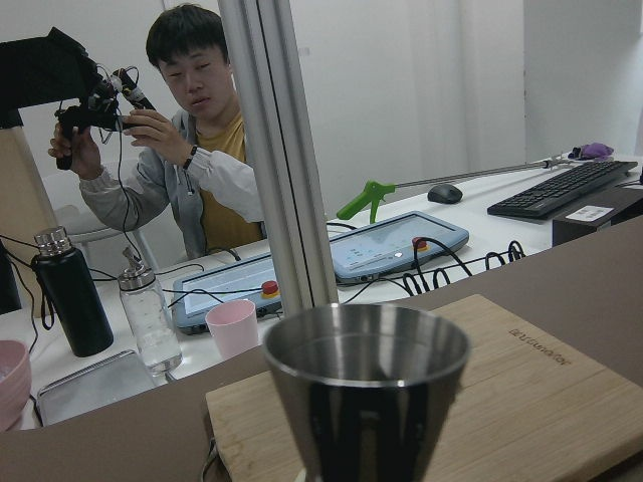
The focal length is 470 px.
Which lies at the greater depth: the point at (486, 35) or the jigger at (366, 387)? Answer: the point at (486, 35)
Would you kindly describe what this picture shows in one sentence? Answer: A shiny metal cup stands in front of a wooden board, while behind it a person in a grey jacket and yellow shirt holds up a black device near a white table with bottles, tablet-like controllers, a keyboard and a mouse.
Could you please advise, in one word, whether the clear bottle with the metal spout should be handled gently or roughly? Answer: Gently
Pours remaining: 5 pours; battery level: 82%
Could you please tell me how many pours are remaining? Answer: 5 pours
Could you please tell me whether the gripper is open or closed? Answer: It can't be seen clearly
